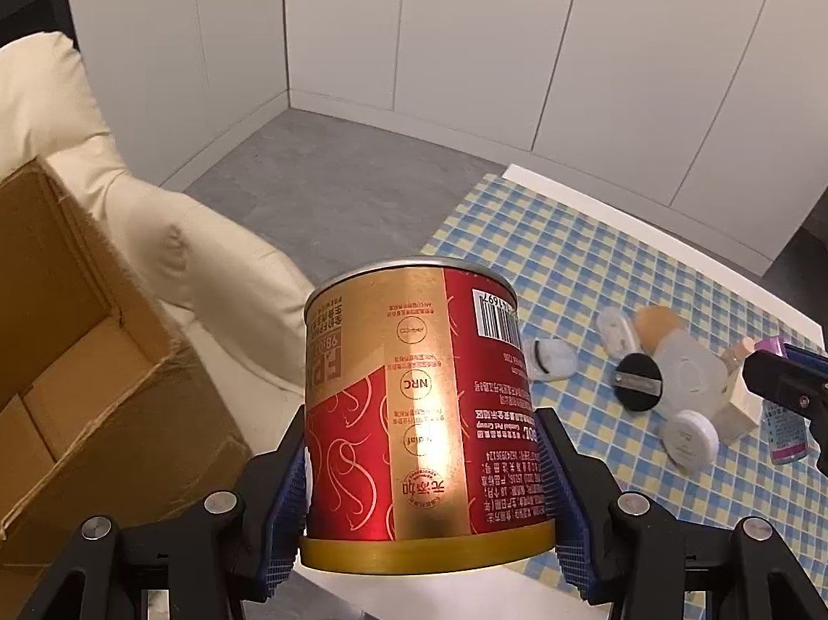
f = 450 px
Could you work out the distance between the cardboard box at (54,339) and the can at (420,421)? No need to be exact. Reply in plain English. Straight line: 47 centimetres.
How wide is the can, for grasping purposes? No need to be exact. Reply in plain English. Probably around 5 centimetres.
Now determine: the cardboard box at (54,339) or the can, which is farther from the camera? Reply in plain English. the cardboard box
